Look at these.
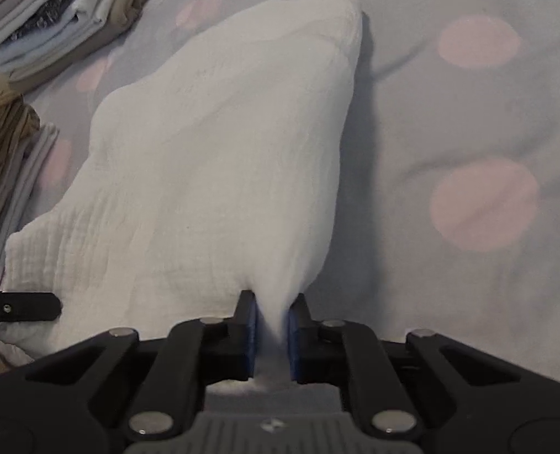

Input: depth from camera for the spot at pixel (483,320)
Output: 21.7 cm
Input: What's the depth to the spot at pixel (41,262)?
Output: 21.8 cm
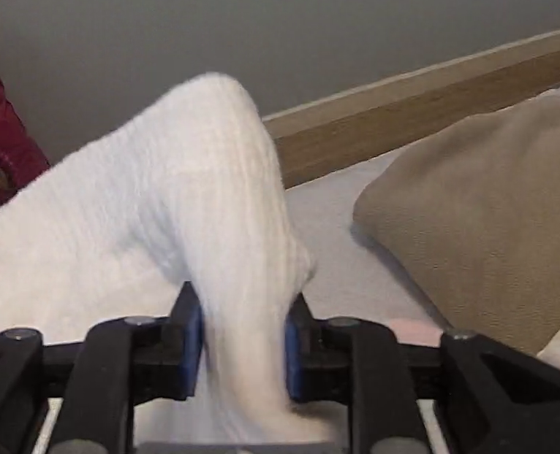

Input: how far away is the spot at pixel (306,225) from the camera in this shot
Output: 57.2 cm
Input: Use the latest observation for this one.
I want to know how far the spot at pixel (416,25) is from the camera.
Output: 139.1 cm
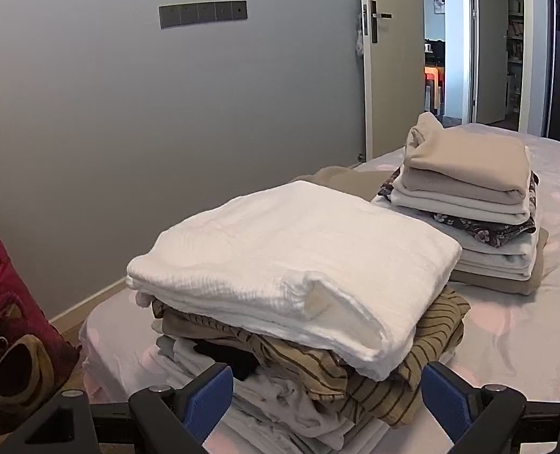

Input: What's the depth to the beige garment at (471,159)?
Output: 50.8 cm
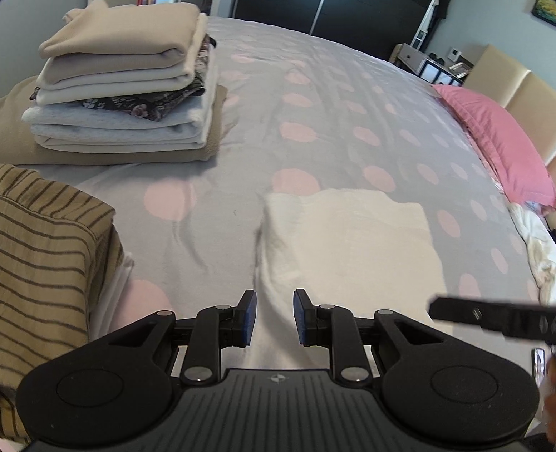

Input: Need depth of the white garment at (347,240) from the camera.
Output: 32.9 cm
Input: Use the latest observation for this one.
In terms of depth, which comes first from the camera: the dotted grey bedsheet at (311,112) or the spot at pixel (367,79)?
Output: The dotted grey bedsheet at (311,112)
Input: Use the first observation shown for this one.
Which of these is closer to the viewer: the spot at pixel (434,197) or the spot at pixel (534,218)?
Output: The spot at pixel (534,218)
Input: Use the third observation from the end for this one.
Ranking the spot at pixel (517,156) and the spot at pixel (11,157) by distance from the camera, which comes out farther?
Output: The spot at pixel (11,157)
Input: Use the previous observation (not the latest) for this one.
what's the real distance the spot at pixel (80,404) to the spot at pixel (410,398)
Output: 29.5 cm
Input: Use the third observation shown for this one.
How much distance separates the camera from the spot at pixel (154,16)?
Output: 133.1 cm
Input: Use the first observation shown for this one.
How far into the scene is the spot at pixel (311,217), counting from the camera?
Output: 15.2 cm
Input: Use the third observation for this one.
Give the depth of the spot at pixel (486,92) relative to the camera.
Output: 352.6 cm
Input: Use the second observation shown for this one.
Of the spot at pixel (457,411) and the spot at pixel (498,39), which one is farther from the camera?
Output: The spot at pixel (498,39)
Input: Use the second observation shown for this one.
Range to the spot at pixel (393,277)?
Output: 50.0 cm
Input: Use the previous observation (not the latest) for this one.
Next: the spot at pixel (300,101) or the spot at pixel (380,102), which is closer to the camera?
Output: The spot at pixel (300,101)
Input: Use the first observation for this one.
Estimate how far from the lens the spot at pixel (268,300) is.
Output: 13.3 cm
